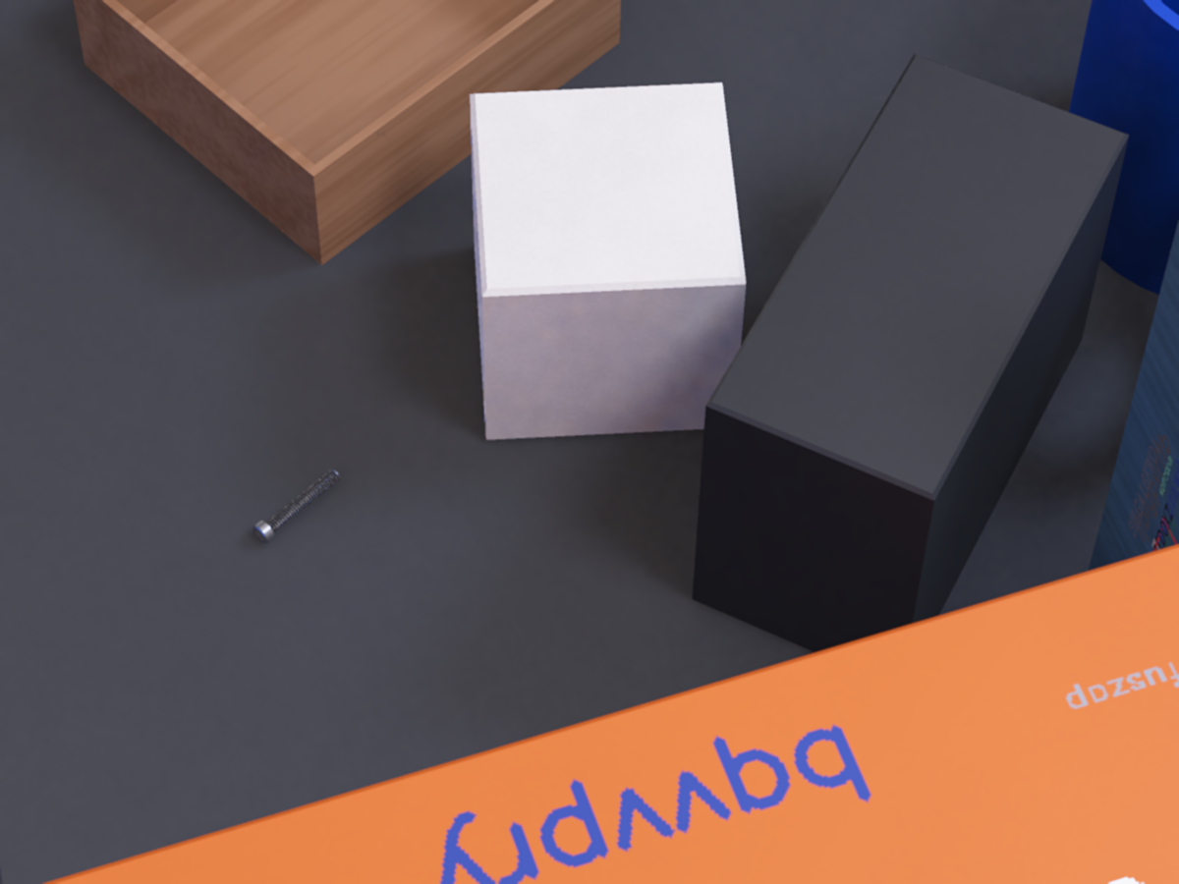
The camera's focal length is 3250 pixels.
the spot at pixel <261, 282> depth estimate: 72.0 centimeters
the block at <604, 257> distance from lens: 65.8 centimeters
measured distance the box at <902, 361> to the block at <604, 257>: 7.1 centimeters
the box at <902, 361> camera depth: 62.2 centimeters
